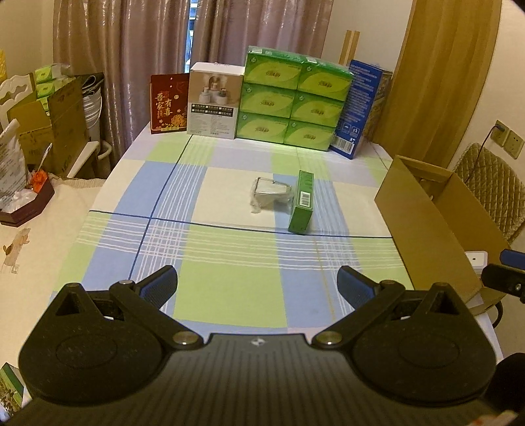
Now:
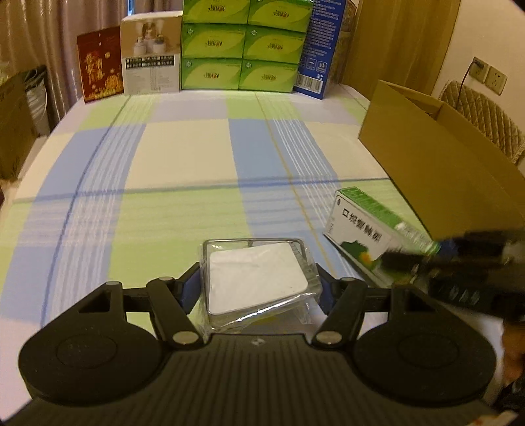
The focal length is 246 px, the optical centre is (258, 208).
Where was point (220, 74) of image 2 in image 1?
[269, 129]
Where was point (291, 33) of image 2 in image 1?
[332, 101]
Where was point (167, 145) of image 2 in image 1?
[224, 191]
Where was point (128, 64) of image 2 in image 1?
[193, 108]
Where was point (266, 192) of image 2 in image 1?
[294, 239]
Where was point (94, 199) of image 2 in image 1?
[167, 225]
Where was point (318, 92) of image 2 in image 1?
[349, 152]
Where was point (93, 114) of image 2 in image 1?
[160, 146]
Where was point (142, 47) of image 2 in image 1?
[207, 96]
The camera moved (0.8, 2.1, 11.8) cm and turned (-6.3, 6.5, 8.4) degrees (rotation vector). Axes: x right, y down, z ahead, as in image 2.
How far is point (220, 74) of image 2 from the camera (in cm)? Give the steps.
Same point in image 1: (269, 129)
Lens distortion: too large to triangulate
Depth ≈ 47.0 cm
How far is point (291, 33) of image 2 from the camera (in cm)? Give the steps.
Same point in image 1: (332, 101)
Lens distortion: too large to triangulate
Depth ≈ 42.0 cm
